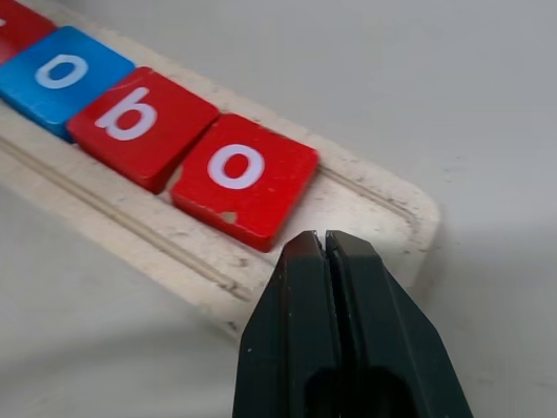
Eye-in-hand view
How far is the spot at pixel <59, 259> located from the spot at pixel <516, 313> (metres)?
0.118m.
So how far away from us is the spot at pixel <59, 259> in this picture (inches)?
4.2in.
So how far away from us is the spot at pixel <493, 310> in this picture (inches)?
4.1in.
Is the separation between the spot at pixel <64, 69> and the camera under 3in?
No.
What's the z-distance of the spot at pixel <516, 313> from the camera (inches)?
4.1in.
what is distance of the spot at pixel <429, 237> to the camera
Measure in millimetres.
114mm.
